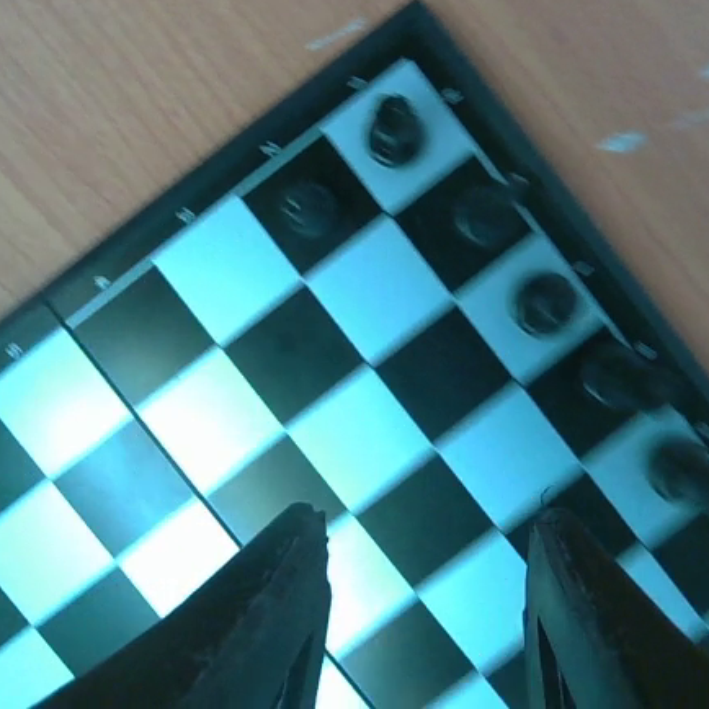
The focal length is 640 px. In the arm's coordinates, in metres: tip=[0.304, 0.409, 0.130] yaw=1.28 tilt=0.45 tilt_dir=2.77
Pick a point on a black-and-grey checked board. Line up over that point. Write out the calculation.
Black-and-grey checked board: pixel (224, 366)
Spot straight below the gripper: (424, 431)
Error right in the picture ~ -0.058 m
Error up in the picture ~ 0.019 m
Picture right, in the arm's axes = (cos(yaw), sin(yaw)) = (cos(1.28), sin(1.28)) = (0.287, 0.958)
Picture up, in the arm's axes = (-sin(yaw), cos(yaw)) = (-0.958, 0.287)
Move = error right * picture right + error up * picture up = -0.058 * (0.287, 0.958) + 0.019 * (-0.958, 0.287) = (-0.035, -0.050) m
New position = tip + move = (0.304, 0.409) + (-0.035, -0.050) = (0.269, 0.359) m
Length of the move = sqrt((-0.035)**2 + (-0.050)**2) = 0.061 m
Lined up to begin with (within 0.02 m)? 0.061 >= 0.02, so no
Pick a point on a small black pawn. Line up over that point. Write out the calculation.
Small black pawn: pixel (396, 133)
Spot straight below the gripper: (424, 431)
Error right in the picture ~ -0.009 m
Error up in the picture ~ 0.081 m
Picture right, in the arm's axes = (cos(yaw), sin(yaw)) = (cos(1.28), sin(1.28)) = (0.287, 0.958)
Picture up, in the arm's axes = (-sin(yaw), cos(yaw)) = (-0.958, 0.287)
Move = error right * picture right + error up * picture up = -0.009 * (0.287, 0.958) + 0.081 * (-0.958, 0.287) = (-0.080, 0.015) m
New position = tip + move = (0.304, 0.409) + (-0.080, 0.015) = (0.224, 0.424) m
Length of the move = sqrt((-0.080)**2 + 0.015**2) = 0.081 m
Lined up to begin with (within 0.02 m)? 0.081 >= 0.02, so no
